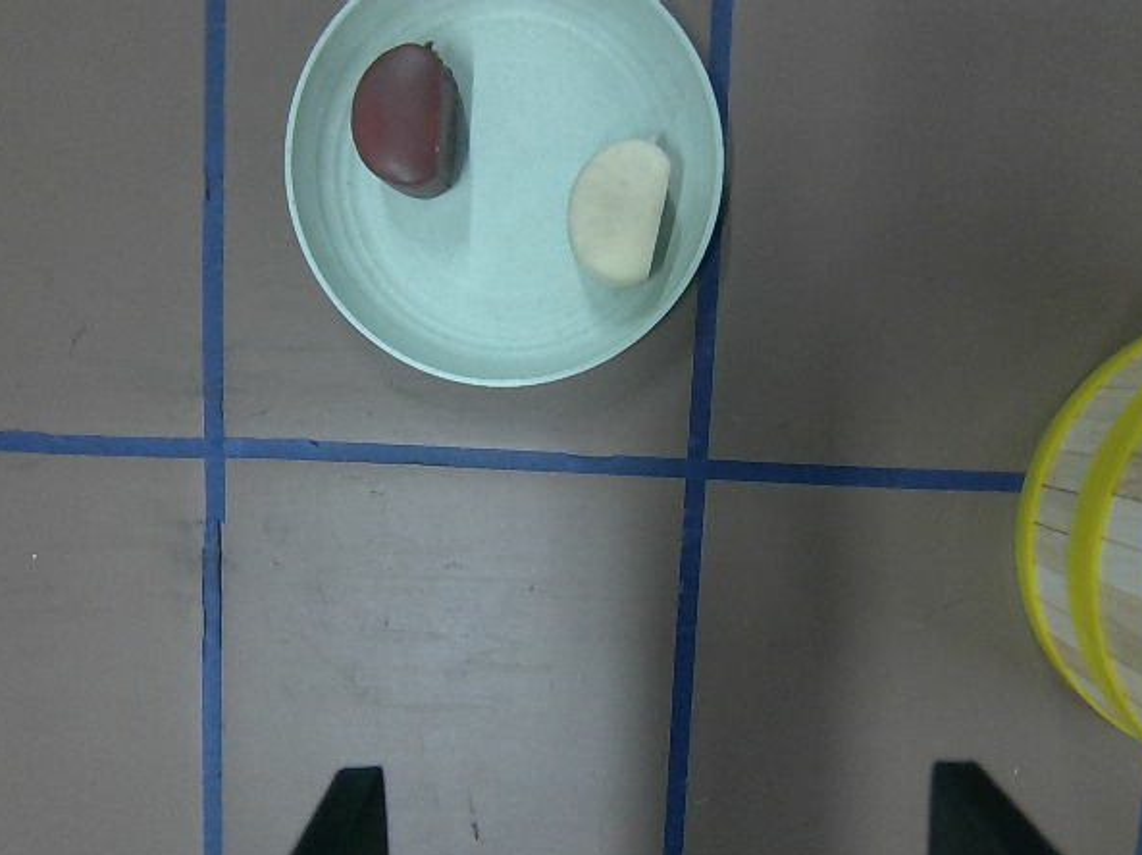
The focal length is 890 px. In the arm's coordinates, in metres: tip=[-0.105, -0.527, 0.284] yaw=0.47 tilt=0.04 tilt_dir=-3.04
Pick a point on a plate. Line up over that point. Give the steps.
Plate: pixel (465, 284)
Going straight down, the gripper lands at: (630, 529)
Gap right in the picture ≈ -0.079 m
Gap up in the picture ≈ 0.121 m
Picture right, in the arm's axes = (cos(yaw), sin(yaw)) = (cos(0.47), sin(0.47)) = (0.892, 0.453)
Picture up, in the arm's axes = (-sin(yaw), cos(yaw)) = (-0.453, 0.892)
Move = gap right × picture right + gap up × picture up = -0.079 × (0.892, 0.453) + 0.121 × (-0.453, 0.892) = (-0.125, 0.072) m
New position = tip + move = (-0.105, -0.527) + (-0.125, 0.072) = (-0.230, -0.455) m
Distance to move = √((-0.125)² + 0.072²) = 0.144 m
Lined up before moving (within 0.02 m)? 0.144 ≥ 0.02, so no
